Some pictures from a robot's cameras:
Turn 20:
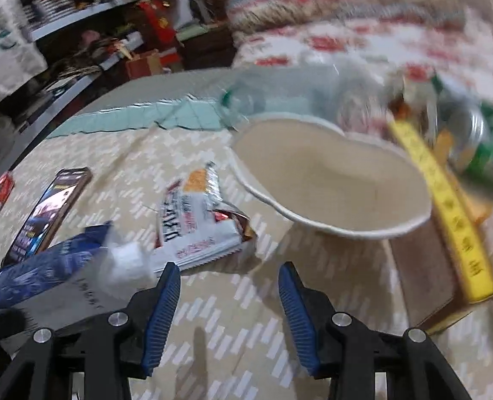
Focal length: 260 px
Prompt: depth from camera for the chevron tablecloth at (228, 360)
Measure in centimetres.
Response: 13.0

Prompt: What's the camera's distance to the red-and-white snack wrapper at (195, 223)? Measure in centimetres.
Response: 17.1

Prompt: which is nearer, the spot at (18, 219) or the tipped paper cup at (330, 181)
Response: tipped paper cup at (330, 181)

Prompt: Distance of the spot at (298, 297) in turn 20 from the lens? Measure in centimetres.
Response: 9.2

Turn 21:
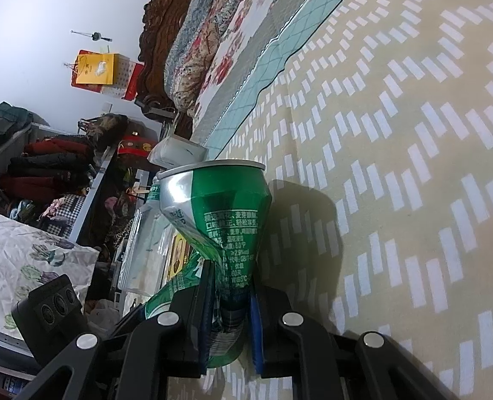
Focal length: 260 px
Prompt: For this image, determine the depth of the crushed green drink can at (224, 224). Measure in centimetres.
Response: 9.8

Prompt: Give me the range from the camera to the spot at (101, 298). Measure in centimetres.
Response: 114.9

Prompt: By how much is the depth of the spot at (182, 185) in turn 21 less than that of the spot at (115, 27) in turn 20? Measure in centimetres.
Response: 131.1

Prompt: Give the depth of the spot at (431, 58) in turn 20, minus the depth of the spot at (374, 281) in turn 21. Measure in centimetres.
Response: 48.9

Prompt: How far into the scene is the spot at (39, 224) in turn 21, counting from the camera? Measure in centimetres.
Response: 129.4

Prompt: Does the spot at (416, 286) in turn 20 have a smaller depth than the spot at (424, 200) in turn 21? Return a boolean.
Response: false

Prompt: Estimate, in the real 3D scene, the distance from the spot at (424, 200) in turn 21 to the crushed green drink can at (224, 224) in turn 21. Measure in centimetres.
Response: 7.3

